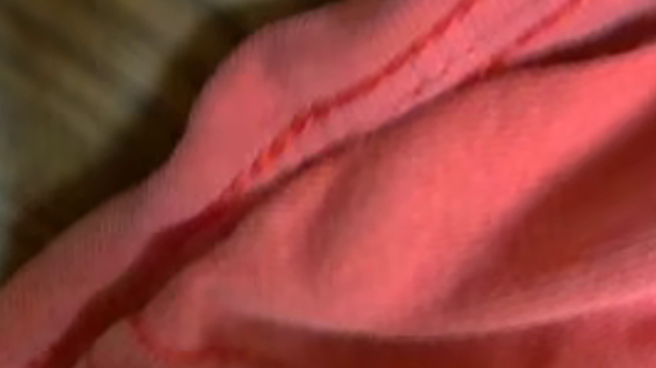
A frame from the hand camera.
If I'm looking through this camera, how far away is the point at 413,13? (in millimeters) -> 83mm.
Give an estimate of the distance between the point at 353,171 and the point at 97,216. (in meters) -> 0.03m.
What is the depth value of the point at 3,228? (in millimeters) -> 90mm.
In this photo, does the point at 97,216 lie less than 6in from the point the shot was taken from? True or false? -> True.
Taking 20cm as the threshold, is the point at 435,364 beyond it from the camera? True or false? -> False.
